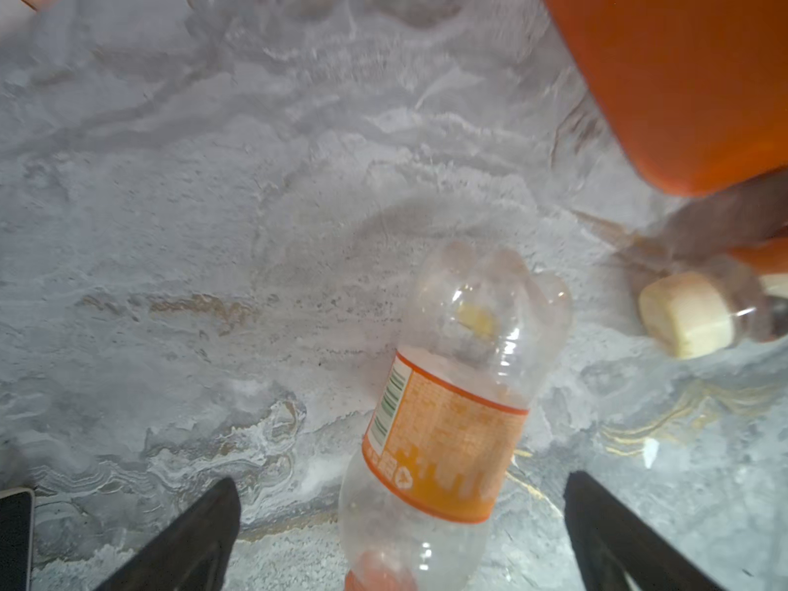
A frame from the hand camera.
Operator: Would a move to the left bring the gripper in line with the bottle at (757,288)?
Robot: No
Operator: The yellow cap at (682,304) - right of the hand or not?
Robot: Yes
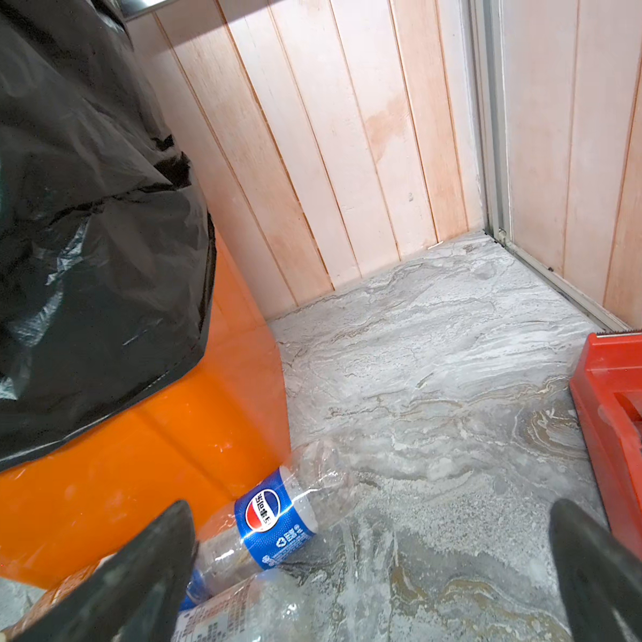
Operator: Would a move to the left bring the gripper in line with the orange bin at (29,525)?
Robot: Yes
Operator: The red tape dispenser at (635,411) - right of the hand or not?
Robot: Yes
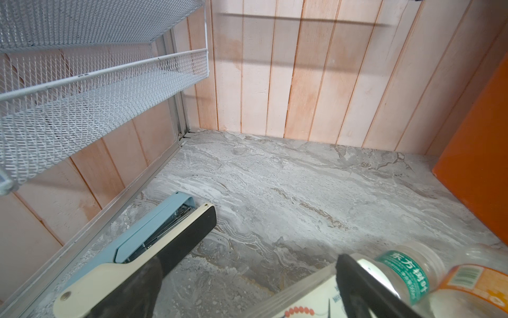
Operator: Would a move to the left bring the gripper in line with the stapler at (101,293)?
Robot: Yes
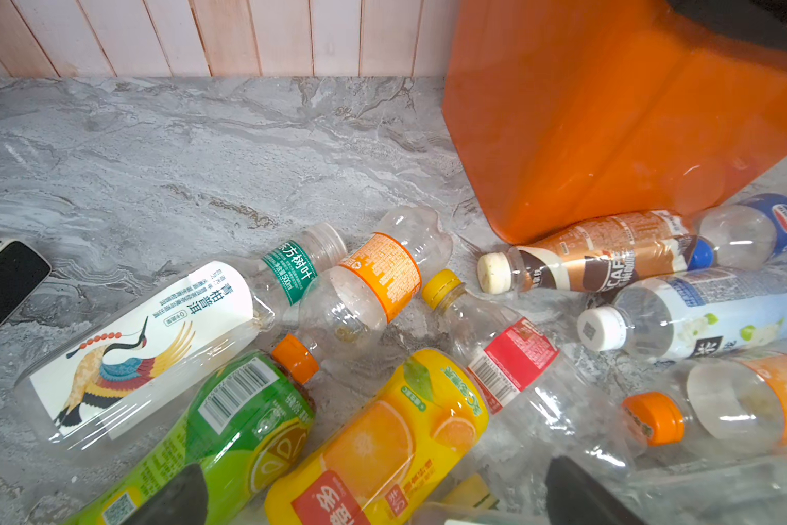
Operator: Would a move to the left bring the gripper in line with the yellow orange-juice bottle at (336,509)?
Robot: Yes
